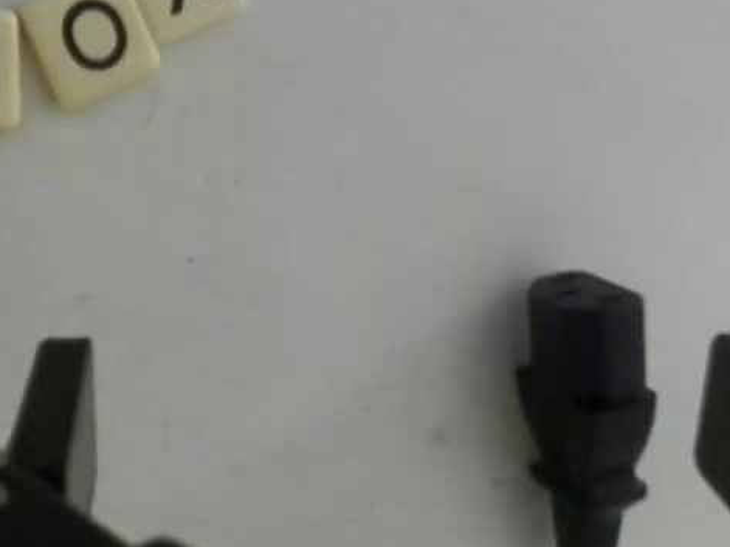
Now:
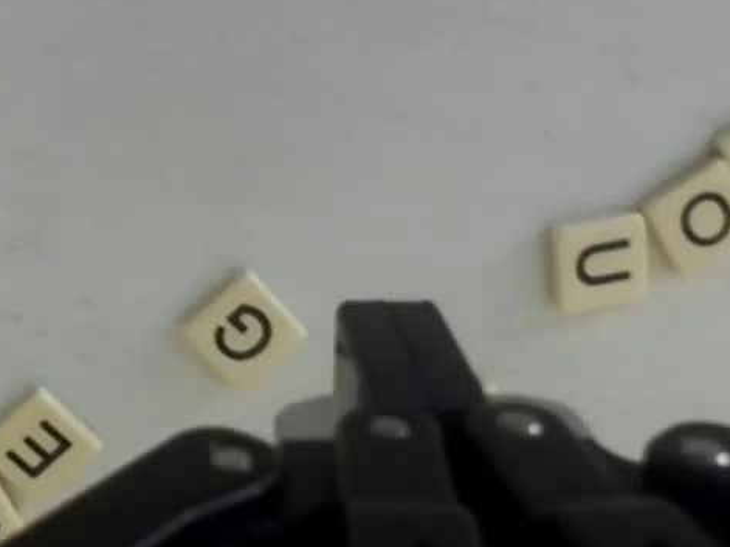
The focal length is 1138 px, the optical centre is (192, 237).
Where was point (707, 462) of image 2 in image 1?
on the gripper
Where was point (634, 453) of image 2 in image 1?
[5, 353]
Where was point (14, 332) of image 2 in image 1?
out of view
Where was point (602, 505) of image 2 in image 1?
on the gripper
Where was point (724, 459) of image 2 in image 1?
on the gripper
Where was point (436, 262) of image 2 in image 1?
out of view
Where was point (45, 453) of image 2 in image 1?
out of view
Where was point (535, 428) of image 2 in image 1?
on the gripper
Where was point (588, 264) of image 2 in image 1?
out of view
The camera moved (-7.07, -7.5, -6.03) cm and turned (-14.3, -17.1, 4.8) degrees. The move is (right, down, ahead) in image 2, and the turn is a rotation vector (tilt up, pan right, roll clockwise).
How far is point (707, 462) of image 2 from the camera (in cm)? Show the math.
Match in image 1: it moves with the camera, so can't triangulate
Estimated depth ≈ 11.8 cm
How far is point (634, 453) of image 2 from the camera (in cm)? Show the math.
Match in image 1: (5, 353)
Lens distortion: small
Without the rotation = (5, 353) rotated by (14.3, 17.1, -4.8) degrees = (347, 66)
Disparity in y = 66 − 453 = -387 px
Pixels from centre = 66 − 237 = -171 px
Depth = (focal length × move down − pixels from centre × move ahead) / disparity = (1138 × (-7.5) − (-171) × (-6.03)) / (-387) = (-8535 − 1031.13) / (-387) = -9566.13 / (-387) = 24.7 cm
